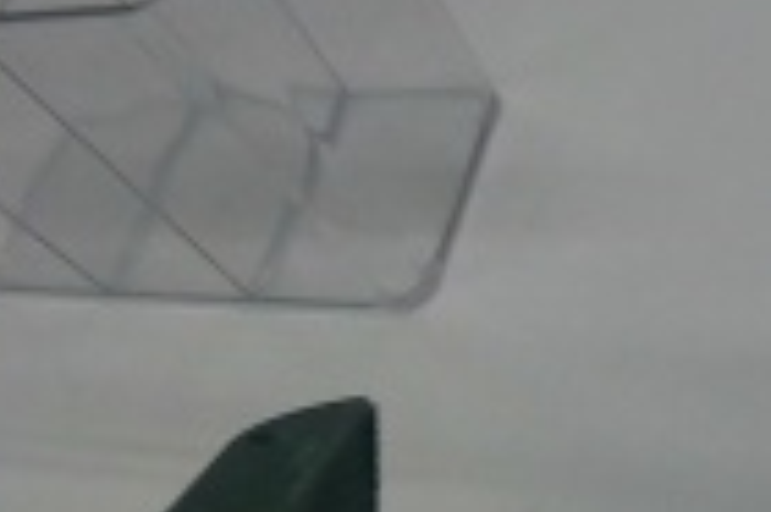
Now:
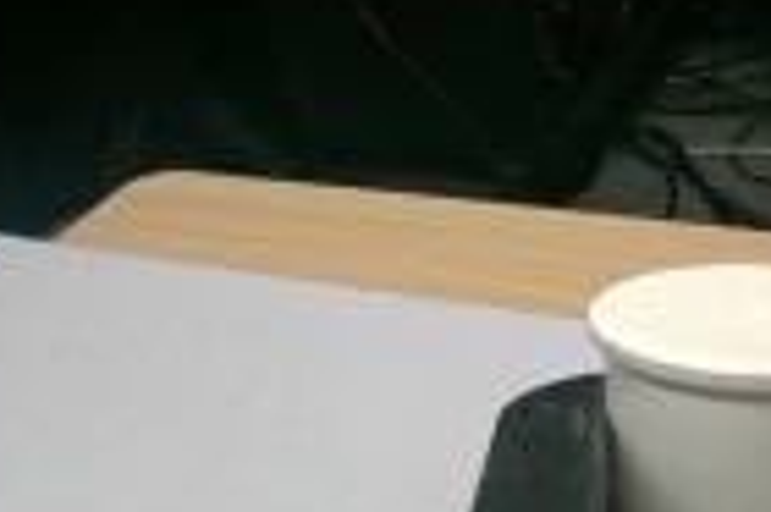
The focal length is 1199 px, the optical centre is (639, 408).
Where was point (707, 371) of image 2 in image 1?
moved
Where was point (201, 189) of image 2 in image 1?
out of view
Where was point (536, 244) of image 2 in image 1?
out of view
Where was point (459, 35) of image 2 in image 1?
out of view
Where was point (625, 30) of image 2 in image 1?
out of view
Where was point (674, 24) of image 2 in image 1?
out of view
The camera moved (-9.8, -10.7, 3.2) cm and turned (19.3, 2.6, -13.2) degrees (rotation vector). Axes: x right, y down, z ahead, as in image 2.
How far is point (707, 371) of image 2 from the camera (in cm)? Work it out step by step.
Match in image 1: it moved, so can't triangulate
Depth: about 8.7 cm
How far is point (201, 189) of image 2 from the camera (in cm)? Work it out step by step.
Match in image 1: out of view, so can't triangulate
Depth: about 58.6 cm
